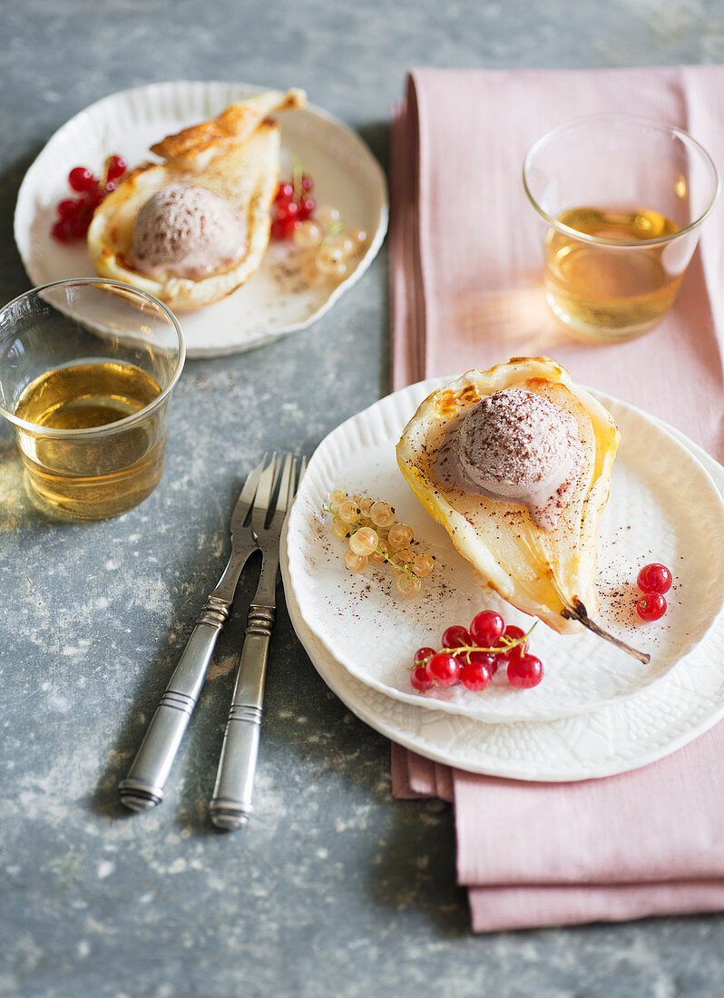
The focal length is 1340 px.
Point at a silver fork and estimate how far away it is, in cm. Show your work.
Position in the image: (254, 651)
Endpoints: (227, 826), (287, 454)
Size in pixels = √((287 - 227)² + (826 - 454)²) = 377 px
Real size ≈ 12.9 cm
Depth = focal length × real size / size in pixels = 1340 × 12.9 / 377 = 45.9 cm
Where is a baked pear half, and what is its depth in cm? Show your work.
Position in the image: (511, 523)
Endpoints: (470, 371), (572, 631)
Size in pixels = √((572 - 470)² + (631 - 371)²) = 279 px
Real size ≈ 9.8 cm
Depth = focal length × real size / size in pixels = 1340 × 9.8 / 279 = 47.1 cm
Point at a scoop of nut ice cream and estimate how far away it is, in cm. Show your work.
Position in the image: (522, 452)
Endpoints: (476, 406), (566, 499)
Size in pixels = √((566 - 476)² + (499 - 406)²) = 129 px
Real size ≈ 4.5 cm
Depth = focal length × real size / size in pixels = 1340 × 4.5 / 129 = 46.7 cm
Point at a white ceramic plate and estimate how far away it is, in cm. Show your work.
Position in the image: (168, 117)
Endpoints: (30, 168), (384, 237)
Size in pixels = √((384 - 30)² + (237 - 168)²) = 361 px
Real size ≈ 16.6 cm
Depth = focal length × real size / size in pixels = 1340 × 16.6 / 361 = 61.6 cm
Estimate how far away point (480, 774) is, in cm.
44.3
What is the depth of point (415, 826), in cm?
44.4
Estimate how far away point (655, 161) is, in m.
0.586
